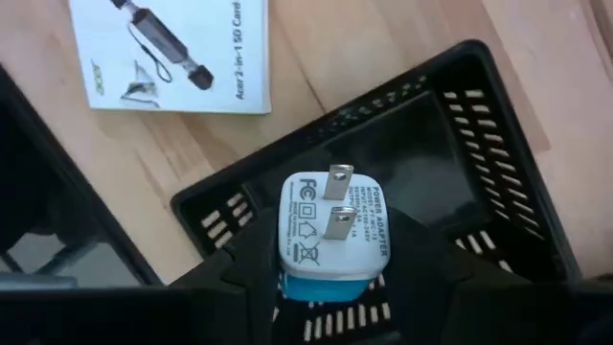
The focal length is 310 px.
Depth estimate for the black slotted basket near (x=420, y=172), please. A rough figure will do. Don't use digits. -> Nineteen centimetres.
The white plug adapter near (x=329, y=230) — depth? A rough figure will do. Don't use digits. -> Nine centimetres.
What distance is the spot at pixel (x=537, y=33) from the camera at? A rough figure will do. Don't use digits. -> Sixteen centimetres.
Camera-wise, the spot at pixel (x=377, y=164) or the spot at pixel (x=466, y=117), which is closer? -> The spot at pixel (x=466, y=117).
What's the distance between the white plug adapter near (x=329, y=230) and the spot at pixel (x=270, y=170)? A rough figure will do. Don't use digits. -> Twelve centimetres.
